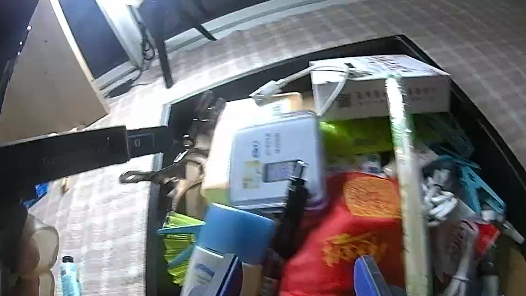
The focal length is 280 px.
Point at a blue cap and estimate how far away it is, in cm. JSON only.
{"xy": [239, 232], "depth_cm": 15.9}
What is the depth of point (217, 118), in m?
0.282
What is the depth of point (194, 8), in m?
0.479
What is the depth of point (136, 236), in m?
0.273
